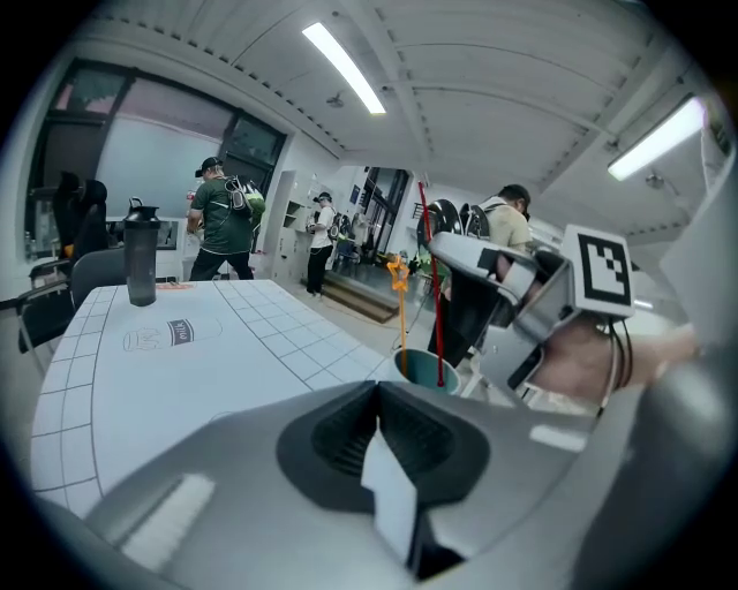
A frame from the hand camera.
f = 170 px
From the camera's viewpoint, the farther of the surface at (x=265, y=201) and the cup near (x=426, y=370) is the surface at (x=265, y=201).
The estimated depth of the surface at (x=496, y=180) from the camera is 2.2 m.
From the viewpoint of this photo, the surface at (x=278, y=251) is 2.5 m away.
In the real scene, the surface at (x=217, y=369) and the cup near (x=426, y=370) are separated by 0.3 m, point to point.
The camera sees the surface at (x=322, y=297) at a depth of 2.7 m.
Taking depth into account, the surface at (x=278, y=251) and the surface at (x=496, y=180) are 3.7 m apart.
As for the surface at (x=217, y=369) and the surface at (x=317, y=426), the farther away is the surface at (x=217, y=369).
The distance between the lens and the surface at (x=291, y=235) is 2.5 m.
